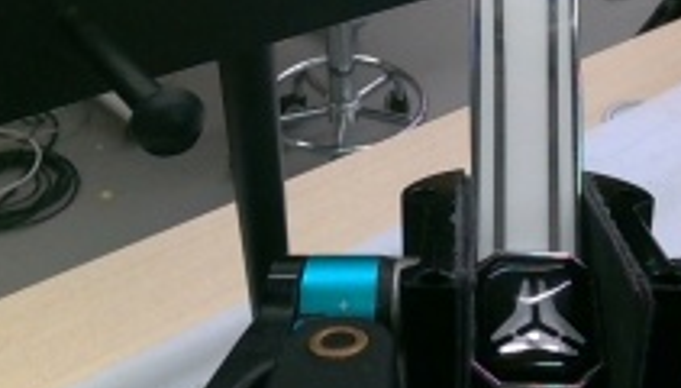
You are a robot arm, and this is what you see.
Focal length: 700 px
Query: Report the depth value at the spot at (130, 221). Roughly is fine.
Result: around 1431 mm
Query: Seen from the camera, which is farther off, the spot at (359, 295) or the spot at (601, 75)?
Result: the spot at (601, 75)
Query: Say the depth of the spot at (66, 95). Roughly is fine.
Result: around 122 mm
